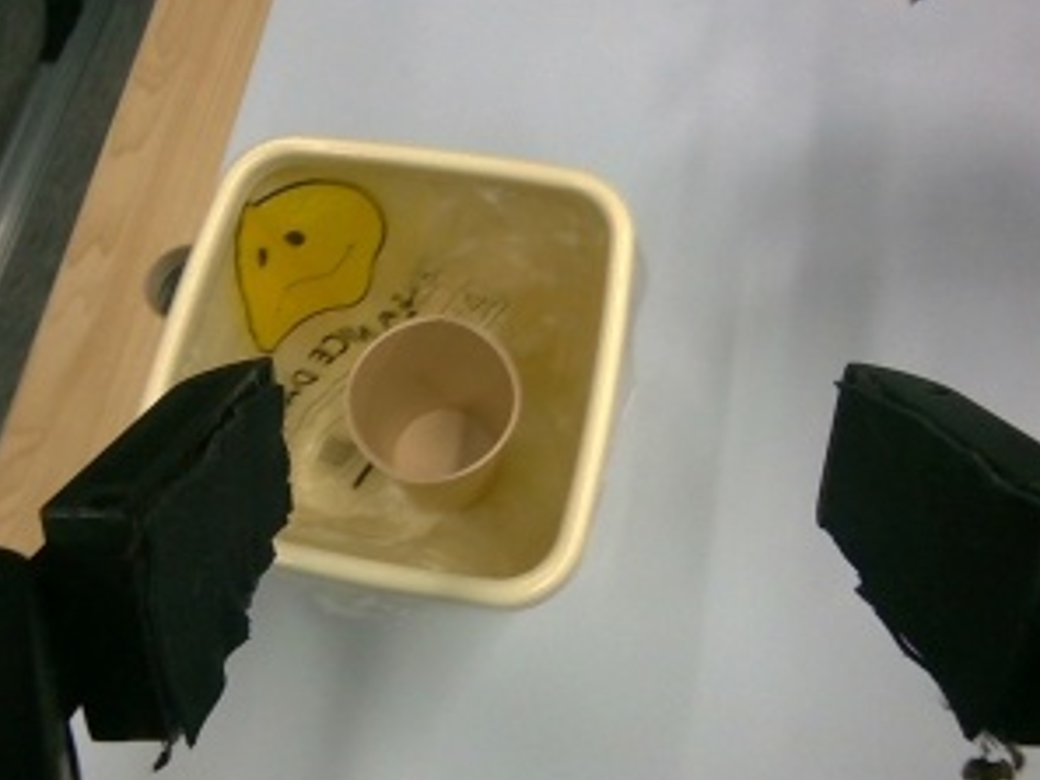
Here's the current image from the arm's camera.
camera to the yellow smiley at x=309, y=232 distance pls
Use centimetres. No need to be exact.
The yellow smiley at x=309, y=232 sits about 31 cm away.
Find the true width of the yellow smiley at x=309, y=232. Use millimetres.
Around 65 mm across.
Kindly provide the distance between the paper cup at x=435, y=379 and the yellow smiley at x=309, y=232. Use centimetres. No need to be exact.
My estimate is 9 cm.
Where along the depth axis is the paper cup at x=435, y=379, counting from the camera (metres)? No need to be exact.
Its depth is about 0.37 m.
